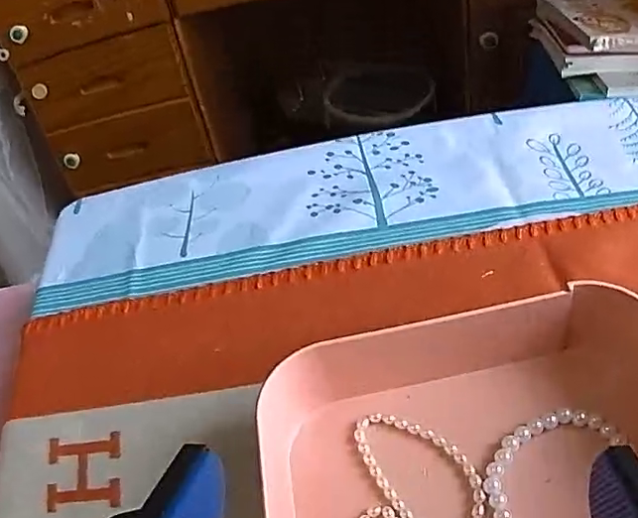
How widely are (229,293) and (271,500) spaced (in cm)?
15.3

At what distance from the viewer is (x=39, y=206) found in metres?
1.272

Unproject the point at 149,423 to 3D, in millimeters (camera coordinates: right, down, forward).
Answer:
(-90, 84, 303)

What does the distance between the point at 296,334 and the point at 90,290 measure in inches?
6.01

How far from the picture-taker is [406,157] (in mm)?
418

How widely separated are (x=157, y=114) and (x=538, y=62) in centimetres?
68.8

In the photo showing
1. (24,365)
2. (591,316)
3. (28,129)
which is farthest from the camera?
(28,129)

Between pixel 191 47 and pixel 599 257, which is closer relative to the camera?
pixel 599 257

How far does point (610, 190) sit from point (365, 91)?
994 millimetres

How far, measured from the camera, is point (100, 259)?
15.85 inches

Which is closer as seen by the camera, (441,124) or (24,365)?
(24,365)

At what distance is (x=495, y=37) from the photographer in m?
0.999

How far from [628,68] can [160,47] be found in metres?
0.764

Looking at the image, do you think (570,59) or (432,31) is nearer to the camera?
(570,59)

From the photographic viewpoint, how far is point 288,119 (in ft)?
4.317

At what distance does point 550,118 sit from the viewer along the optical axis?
0.421m

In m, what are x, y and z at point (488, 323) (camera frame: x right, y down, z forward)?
(0.074, 0.028, 0.259)

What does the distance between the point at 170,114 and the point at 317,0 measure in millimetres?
435

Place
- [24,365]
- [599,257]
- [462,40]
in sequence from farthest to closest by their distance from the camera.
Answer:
[462,40]
[24,365]
[599,257]

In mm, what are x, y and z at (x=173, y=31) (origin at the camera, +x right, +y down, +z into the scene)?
(-261, -395, 994)

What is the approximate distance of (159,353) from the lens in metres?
0.332

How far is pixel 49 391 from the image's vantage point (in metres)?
0.330

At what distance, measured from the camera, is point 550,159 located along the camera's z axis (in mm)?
389
